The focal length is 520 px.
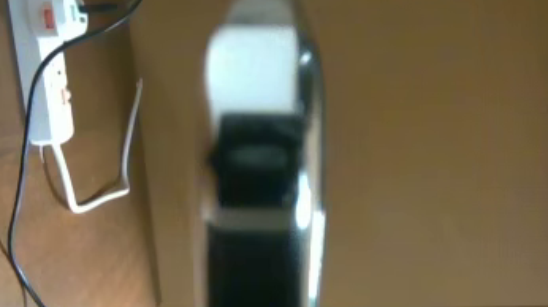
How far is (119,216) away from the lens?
2.518ft

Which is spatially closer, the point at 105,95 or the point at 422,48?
the point at 105,95

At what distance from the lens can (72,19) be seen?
48.8 centimetres

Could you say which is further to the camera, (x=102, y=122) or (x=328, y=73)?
(x=328, y=73)

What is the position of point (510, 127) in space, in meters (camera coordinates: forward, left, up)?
(0.893, -0.411, 0.045)

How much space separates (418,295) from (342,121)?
354 mm

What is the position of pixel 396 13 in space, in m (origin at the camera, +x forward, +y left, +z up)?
(0.871, -0.207, 0.237)

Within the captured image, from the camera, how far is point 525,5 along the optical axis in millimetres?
865

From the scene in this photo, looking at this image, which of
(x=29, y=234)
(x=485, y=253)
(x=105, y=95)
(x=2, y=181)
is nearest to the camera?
(x=2, y=181)

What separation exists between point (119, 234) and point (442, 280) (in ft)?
1.90

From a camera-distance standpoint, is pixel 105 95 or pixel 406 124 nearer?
pixel 105 95

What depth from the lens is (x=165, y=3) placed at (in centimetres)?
89.6

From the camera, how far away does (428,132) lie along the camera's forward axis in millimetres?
899

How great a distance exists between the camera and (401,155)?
90.8 cm

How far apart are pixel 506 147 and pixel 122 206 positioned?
65.3cm

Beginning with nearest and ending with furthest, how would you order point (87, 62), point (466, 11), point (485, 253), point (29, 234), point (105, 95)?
point (29, 234), point (87, 62), point (105, 95), point (466, 11), point (485, 253)

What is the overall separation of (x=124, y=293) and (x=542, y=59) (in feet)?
2.58

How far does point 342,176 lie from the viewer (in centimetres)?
92.0

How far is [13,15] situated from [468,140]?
2.379ft

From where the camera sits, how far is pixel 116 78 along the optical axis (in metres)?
0.80

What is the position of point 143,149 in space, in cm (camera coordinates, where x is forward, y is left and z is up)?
(92.5, 23.5, 0.7)

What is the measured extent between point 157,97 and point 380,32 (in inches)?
16.02

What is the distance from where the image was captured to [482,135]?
2.940 feet
